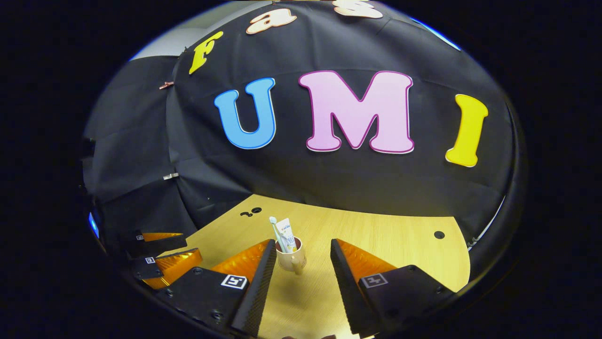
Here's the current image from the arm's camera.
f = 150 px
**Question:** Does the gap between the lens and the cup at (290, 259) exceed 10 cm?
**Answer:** yes

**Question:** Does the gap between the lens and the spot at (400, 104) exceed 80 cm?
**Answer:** no

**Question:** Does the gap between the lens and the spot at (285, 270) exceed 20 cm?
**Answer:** yes

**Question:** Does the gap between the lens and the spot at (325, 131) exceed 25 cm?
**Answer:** yes

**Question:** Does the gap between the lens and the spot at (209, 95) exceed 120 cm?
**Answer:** no

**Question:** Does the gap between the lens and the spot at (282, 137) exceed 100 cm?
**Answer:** no

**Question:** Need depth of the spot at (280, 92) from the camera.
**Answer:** about 44.2 cm

